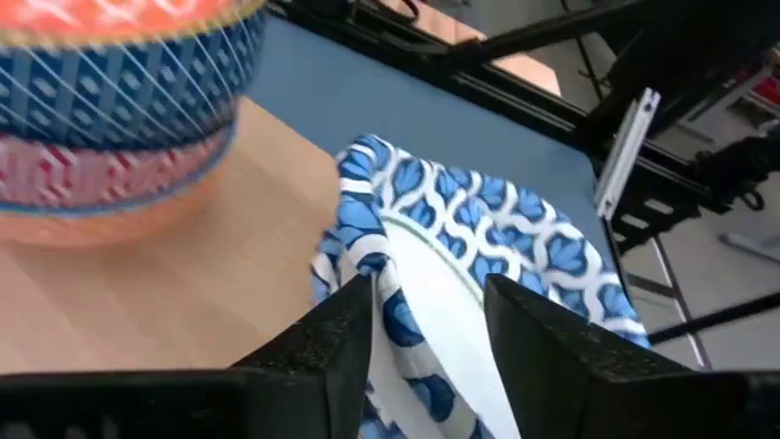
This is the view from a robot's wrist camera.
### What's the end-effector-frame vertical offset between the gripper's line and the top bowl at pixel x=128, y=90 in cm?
5.3 centimetres up

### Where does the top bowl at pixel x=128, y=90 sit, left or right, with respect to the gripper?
left

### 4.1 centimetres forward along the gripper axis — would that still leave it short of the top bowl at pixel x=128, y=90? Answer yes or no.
no

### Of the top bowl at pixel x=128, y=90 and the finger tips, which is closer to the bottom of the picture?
the finger tips

